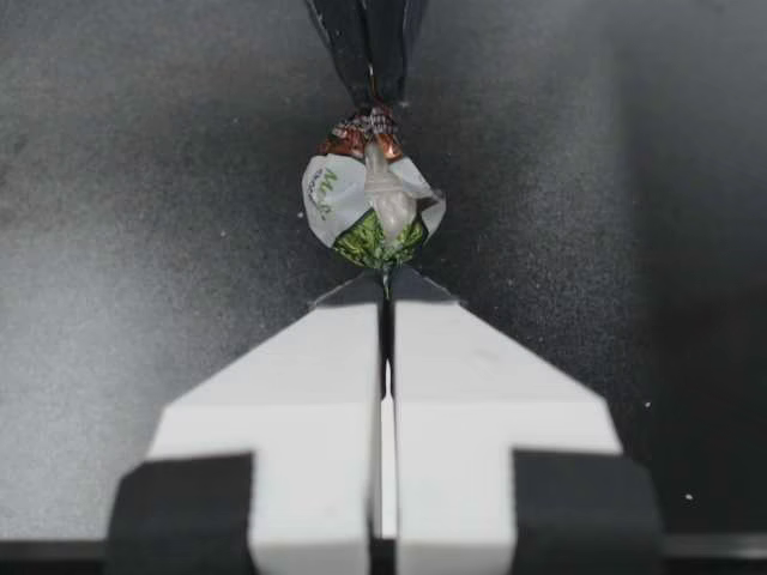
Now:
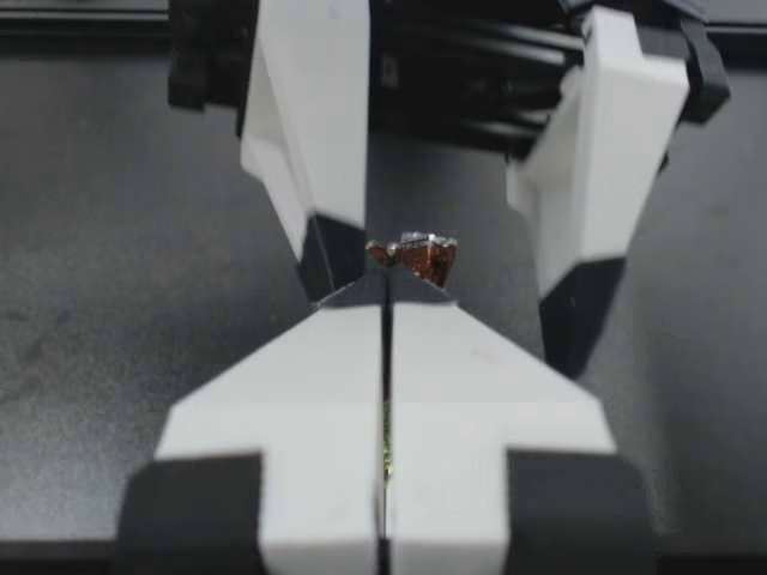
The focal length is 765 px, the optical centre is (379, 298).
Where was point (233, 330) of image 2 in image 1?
[195, 138]
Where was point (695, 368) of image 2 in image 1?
[669, 130]
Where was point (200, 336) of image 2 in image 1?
[163, 148]
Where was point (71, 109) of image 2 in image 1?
out of view
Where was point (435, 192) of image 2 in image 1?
out of view
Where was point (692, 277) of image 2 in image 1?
[671, 26]
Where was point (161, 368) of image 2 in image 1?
[129, 187]
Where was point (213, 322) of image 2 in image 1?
[174, 132]
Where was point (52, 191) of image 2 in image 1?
out of view
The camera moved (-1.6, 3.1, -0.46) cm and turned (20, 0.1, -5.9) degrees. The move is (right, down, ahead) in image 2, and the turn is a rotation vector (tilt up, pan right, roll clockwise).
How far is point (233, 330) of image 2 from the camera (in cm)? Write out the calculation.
Match in image 1: (195, 138)
Lens distortion: small
Corrected for the turn = (195, 138) rotated by (-20, -0.1, 5.9) degrees = (200, 390)
Disparity in y = 390 − 330 = 60 px
Pixels from centre = 390 − 298 = 92 px
Depth = (focal length × move down − pixels from centre × move ahead) / disparity = (765 × 3.1 − 92 × (-0.46)) / 60 = (2371.5 − (-42.32)) / 60 = 2413.82 / 60 = 40.2 cm
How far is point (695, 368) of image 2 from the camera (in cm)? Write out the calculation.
Match in image 1: (669, 130)
Lens distortion: small
Corrected for the turn = (669, 130) rotated by (-20, -0.1, 5.9) degrees = (667, 430)
Disparity in y = 430 − 368 = 62 px
Pixels from centre = 430 − 298 = 132 px
Depth = (focal length × move down − pixels from centre × move ahead) / disparity = (765 × 3.1 − 132 × (-0.46)) / 62 = (2371.5 − (-60.72)) / 62 = 2432.22 / 62 = 39.2 cm
